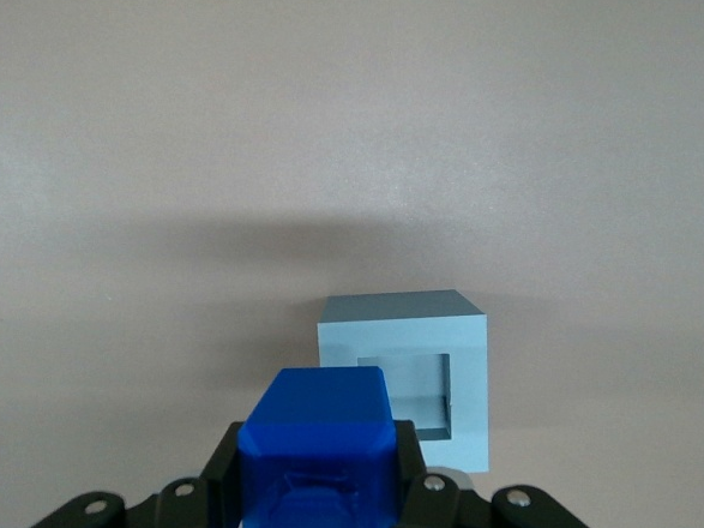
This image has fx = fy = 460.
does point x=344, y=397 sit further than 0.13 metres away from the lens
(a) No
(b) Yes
b
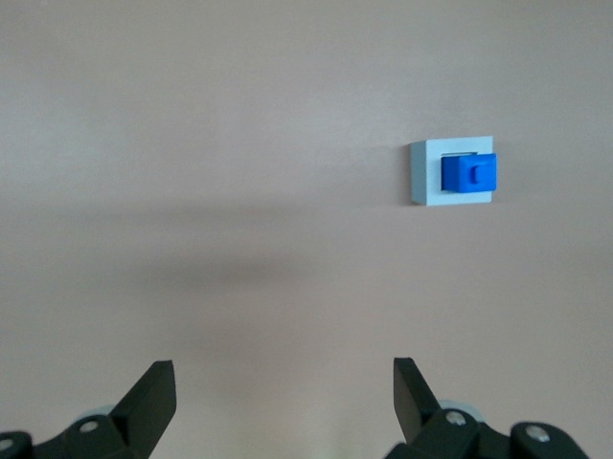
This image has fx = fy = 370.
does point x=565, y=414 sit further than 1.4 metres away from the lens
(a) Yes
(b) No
b
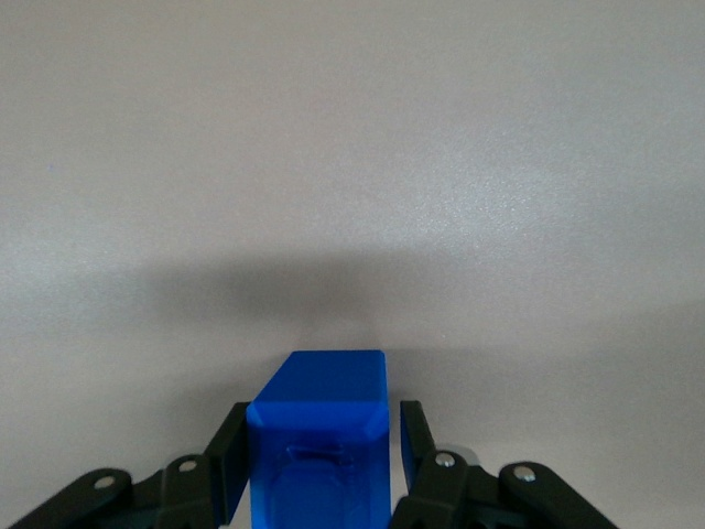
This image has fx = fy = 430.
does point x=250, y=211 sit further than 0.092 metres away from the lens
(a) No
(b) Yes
b
